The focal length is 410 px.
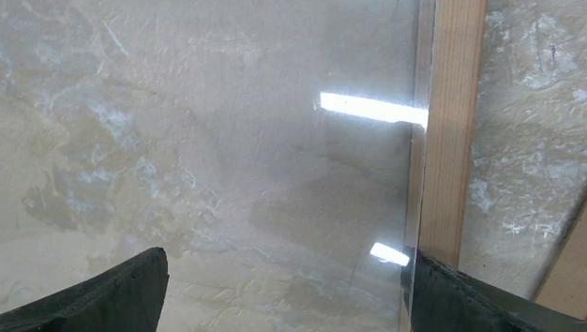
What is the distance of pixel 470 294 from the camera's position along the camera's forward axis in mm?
94

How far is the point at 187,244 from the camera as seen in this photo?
20.9cm

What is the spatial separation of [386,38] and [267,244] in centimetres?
10.6

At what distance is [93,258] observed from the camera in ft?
0.754

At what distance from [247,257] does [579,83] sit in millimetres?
155

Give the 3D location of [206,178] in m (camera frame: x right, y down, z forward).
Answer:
(-0.042, 0.006, 0.195)

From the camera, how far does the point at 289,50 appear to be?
6.61 inches

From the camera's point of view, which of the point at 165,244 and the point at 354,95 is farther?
the point at 165,244

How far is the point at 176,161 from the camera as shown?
0.197 m

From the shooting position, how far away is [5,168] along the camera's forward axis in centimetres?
22.9

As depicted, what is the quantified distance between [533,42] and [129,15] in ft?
0.534

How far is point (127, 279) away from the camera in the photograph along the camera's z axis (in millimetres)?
108

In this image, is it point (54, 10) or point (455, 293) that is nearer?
point (455, 293)

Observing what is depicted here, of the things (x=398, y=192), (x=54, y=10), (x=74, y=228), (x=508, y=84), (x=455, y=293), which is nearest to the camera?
(x=455, y=293)

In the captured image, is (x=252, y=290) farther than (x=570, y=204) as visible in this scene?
Yes

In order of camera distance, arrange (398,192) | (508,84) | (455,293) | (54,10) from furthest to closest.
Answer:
(54,10), (398,192), (508,84), (455,293)

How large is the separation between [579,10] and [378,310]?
5.57 inches

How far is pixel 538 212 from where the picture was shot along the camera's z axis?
15.8cm

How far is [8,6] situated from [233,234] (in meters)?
0.157

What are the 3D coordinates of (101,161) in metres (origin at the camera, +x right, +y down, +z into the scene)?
(-0.099, -0.002, 0.209)

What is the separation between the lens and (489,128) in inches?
6.12

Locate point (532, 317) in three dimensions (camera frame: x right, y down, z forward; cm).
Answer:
(4.8, 3.0, 8.0)
